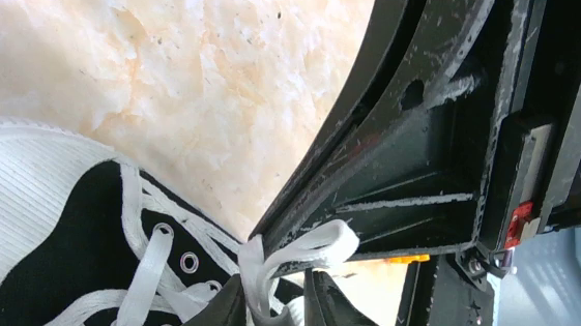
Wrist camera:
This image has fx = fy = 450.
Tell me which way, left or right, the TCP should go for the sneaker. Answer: Left
